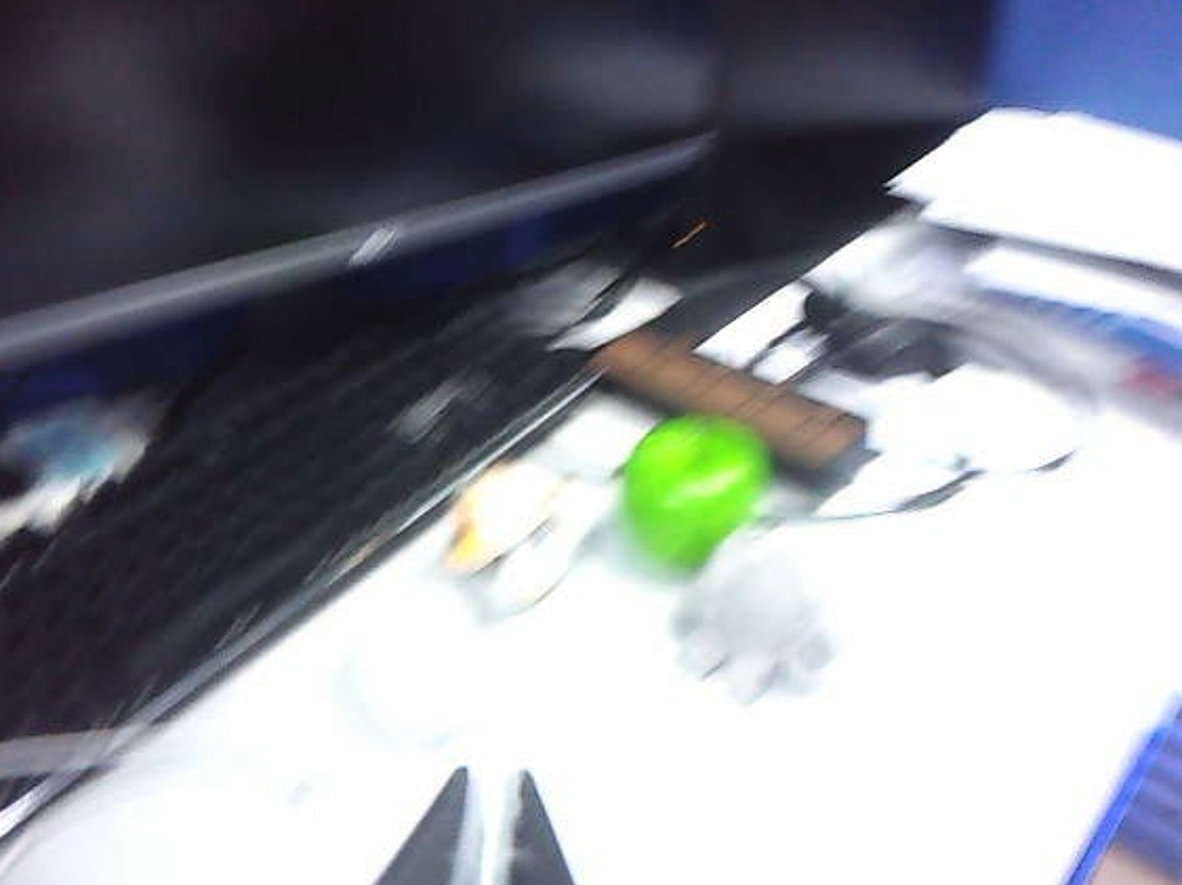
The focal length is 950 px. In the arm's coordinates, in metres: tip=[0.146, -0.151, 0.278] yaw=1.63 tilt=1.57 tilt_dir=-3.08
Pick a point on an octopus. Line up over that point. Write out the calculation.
Octopus: at (756, 621)
Going straight down, the gripper lands: below the image
Gap right in the image: about 0.084 m
Gap up in the image: about 0.277 m
Image right, in the arm's axes = (cos(yaw), sin(yaw)) = (cos(1.63), sin(1.63)) = (-0.059, 0.998)
Image up, in the arm's axes = (-sin(yaw), cos(yaw)) = (-0.998, -0.059)
Move = gap right * image right + gap up * image up = 0.084 * (-0.059, 0.998) + 0.277 * (-0.998, -0.059) = (-0.281, 0.067) m
Goal = tip + move = (0.146, -0.151) + (-0.281, 0.067) = (-0.135, -0.084) m
Distance to move = sqrt((-0.281)^2 + 0.067^2) = 0.289 m
Lined up already (within 0.02 m)? 0.289 >= 0.02, so no
